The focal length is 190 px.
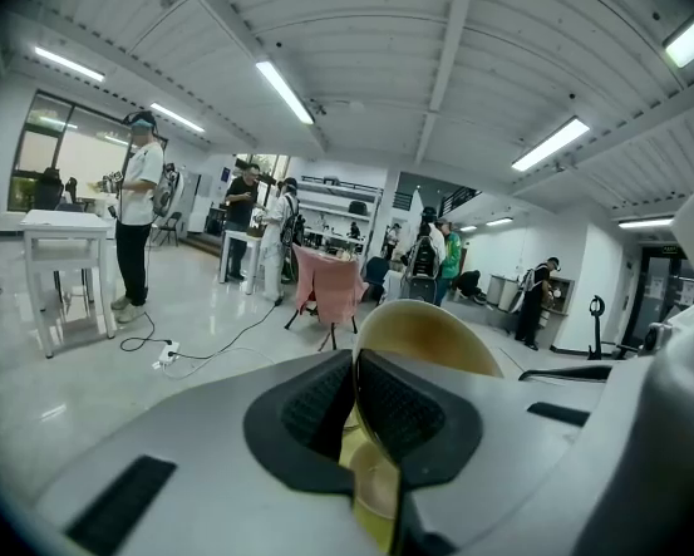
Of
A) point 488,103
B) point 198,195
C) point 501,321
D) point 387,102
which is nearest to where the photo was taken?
point 488,103

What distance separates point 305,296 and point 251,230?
1.449 m

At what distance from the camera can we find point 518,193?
2834mm

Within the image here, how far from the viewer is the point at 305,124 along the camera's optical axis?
2574 millimetres

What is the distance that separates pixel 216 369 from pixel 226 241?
189.1cm

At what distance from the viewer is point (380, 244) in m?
3.663

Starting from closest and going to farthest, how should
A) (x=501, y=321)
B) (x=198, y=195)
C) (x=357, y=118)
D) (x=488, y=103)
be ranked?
1. (x=488, y=103)
2. (x=357, y=118)
3. (x=501, y=321)
4. (x=198, y=195)

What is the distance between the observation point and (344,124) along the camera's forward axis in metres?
2.643

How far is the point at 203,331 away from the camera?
1.434m

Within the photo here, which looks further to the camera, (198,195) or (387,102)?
(198,195)

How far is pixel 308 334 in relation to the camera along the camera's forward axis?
74.85 inches

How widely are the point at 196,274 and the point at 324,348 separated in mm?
2382

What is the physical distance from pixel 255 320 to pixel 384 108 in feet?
10.316

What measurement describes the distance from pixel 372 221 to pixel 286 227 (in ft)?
4.934

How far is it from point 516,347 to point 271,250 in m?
4.120

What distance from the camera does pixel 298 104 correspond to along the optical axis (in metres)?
1.795

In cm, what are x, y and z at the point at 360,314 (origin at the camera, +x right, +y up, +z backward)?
(20.0, -53.9, -279.7)

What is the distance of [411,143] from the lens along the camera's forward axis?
2.754 meters

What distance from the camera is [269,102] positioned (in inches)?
85.90

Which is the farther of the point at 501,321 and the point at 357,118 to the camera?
the point at 501,321

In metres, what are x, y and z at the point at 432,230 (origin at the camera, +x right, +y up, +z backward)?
(1.025, 0.562, -2.114)

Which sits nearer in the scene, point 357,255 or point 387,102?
point 387,102

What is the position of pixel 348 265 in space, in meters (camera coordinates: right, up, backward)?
(0.009, 0.096, -1.454)
